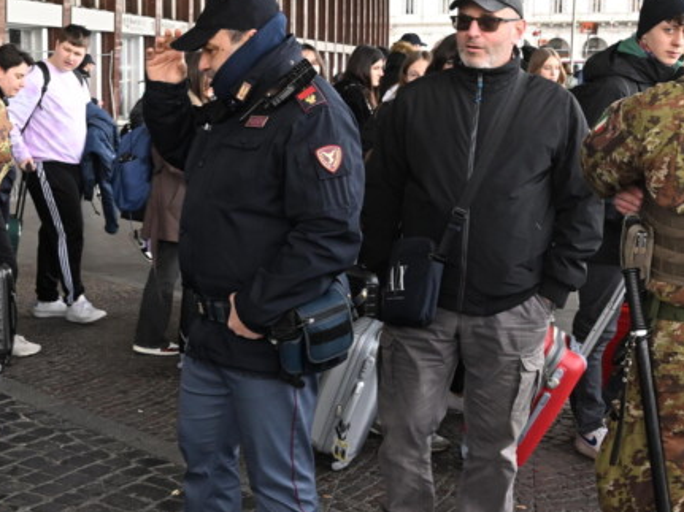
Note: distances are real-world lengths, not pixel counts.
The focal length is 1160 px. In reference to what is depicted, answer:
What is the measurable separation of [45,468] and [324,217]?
2.32 metres

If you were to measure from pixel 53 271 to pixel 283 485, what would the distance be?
5010 mm

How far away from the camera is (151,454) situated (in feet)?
17.0

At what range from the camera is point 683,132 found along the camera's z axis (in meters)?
2.77

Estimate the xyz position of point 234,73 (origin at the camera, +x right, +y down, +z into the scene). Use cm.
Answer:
(-32, -53, 333)

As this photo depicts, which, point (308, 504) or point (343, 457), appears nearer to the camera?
point (308, 504)

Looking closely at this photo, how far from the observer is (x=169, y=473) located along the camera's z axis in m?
4.95

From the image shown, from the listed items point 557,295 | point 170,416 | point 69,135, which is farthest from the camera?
point 69,135

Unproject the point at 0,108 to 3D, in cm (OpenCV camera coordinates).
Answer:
(-90, -39, 294)

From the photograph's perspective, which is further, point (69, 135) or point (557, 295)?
point (69, 135)

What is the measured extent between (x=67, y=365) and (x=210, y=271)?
362 cm

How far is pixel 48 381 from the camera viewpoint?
248 inches

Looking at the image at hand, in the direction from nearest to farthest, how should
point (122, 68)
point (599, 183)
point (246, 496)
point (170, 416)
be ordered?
point (599, 183) < point (246, 496) < point (170, 416) < point (122, 68)

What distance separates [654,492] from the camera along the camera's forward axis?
2.80m

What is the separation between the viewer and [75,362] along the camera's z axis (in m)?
6.77

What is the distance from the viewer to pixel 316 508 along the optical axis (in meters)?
3.49

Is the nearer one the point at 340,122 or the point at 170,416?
the point at 340,122

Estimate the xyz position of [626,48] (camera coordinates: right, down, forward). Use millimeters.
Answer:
(1255, -938, 5413)

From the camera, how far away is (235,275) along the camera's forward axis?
3.31 metres

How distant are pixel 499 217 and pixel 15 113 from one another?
14.2 feet

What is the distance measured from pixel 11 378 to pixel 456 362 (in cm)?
323

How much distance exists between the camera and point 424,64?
7251mm

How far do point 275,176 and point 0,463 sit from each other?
94.6 inches
